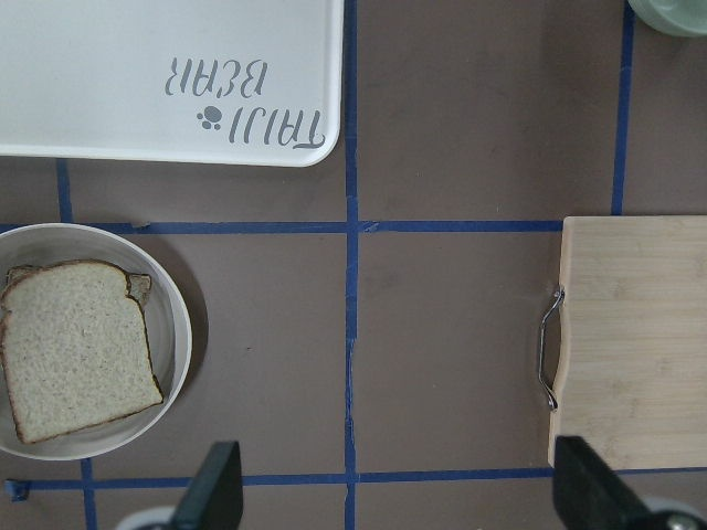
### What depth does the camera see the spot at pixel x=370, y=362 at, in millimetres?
468 mm

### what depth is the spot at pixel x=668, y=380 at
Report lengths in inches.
18.4 in

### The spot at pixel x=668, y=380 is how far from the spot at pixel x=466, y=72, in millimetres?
334 mm

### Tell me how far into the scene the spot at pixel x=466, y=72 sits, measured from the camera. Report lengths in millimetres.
433 mm

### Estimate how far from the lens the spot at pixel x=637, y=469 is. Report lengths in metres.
0.494 m

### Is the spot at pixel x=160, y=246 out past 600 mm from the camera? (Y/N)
N

